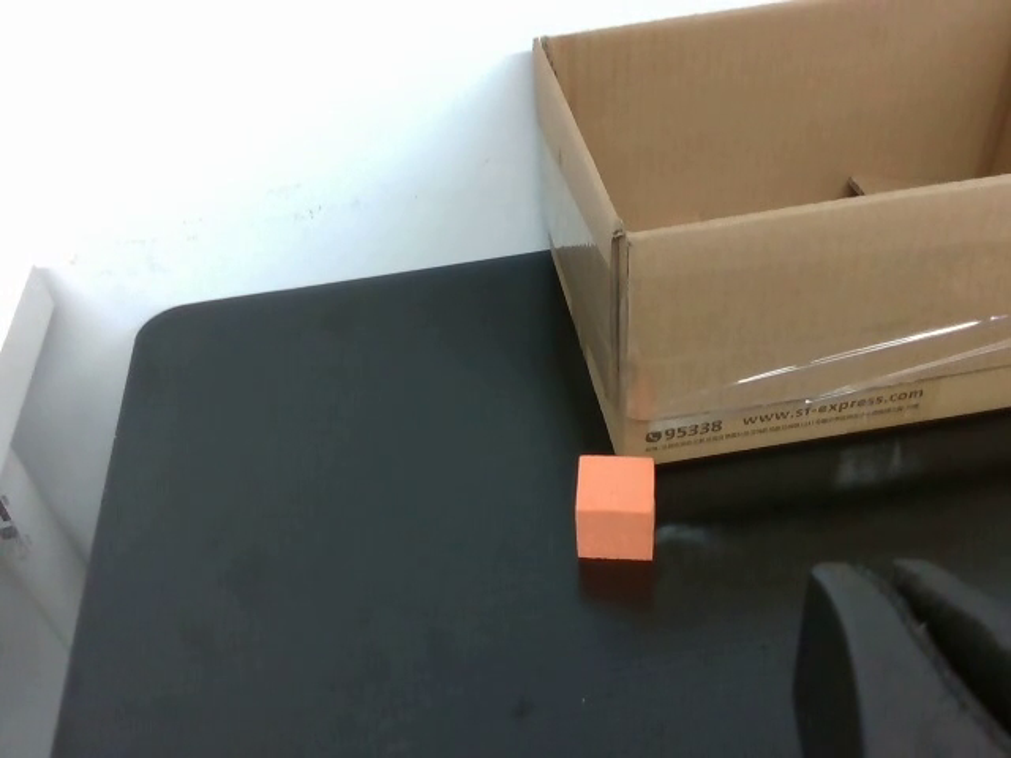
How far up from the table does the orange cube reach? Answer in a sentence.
The orange cube rises 37 millimeters from the table.
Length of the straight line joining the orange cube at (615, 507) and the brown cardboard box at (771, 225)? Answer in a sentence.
The real-world distance between the orange cube at (615, 507) and the brown cardboard box at (771, 225) is approximately 146 millimeters.
